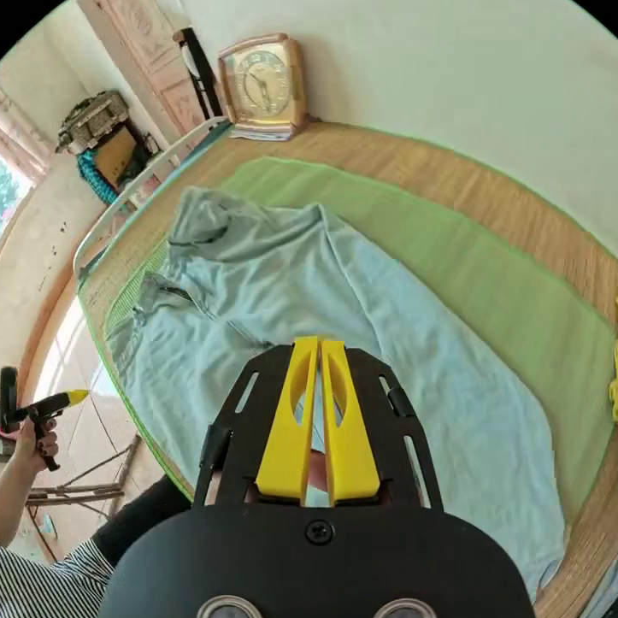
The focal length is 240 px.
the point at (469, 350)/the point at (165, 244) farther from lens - The point at (165, 244).
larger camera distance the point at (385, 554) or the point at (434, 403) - The point at (434, 403).
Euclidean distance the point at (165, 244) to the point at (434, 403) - 60.0 cm.
